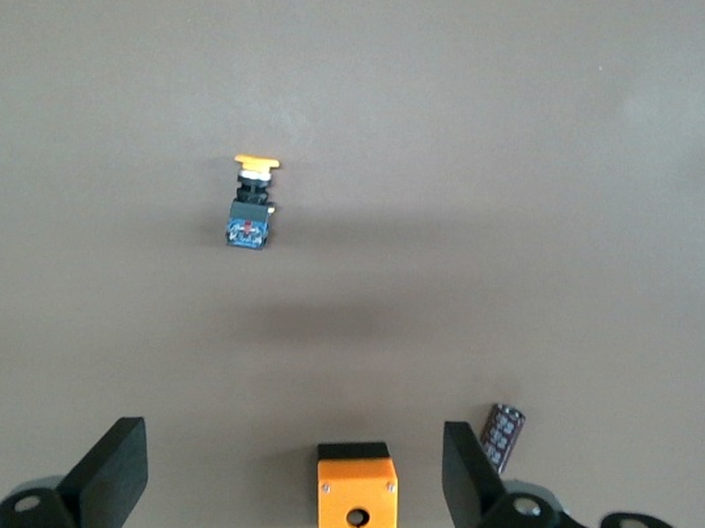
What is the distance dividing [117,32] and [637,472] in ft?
2.21

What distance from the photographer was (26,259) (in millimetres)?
453

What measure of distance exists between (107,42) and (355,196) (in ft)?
0.83

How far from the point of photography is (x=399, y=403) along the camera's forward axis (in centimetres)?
51.3

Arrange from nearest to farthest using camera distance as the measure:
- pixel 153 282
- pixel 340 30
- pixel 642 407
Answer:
1. pixel 340 30
2. pixel 153 282
3. pixel 642 407

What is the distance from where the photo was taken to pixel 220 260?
0.47m

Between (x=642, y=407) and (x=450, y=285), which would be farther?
(x=642, y=407)

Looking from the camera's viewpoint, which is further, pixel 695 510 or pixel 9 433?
pixel 695 510

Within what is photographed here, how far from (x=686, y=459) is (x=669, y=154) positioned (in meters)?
0.32

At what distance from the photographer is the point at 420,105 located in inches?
17.97

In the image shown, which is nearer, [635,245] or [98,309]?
[98,309]

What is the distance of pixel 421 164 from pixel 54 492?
40.6 cm

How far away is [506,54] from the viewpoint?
0.45 m

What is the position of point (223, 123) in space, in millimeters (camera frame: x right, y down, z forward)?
(-116, -126, 445)

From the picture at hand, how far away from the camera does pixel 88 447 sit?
495 millimetres

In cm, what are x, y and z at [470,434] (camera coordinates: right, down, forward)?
(3.2, 4.6, 13.9)

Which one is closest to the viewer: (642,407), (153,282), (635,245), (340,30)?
(340,30)

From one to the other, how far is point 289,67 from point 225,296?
217 mm

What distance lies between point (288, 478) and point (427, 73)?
0.42 metres

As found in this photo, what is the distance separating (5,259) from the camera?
45.1 cm

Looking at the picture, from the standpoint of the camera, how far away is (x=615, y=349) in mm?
522

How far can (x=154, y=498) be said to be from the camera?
0.51m

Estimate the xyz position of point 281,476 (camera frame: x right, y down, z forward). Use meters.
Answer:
(-0.072, 0.217, 0.518)
